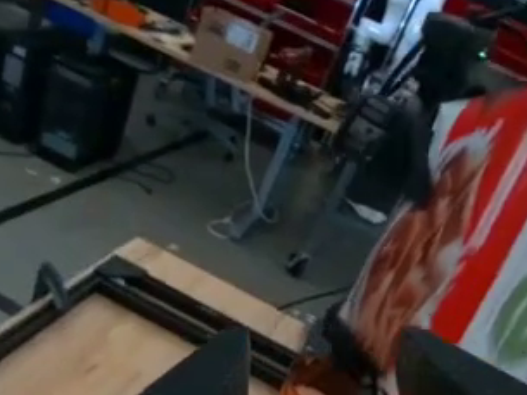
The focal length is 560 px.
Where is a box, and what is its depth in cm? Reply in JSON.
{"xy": [232, 40], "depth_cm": 284.9}
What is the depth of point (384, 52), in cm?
263.1
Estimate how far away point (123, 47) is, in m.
3.162
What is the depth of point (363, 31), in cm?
267.6
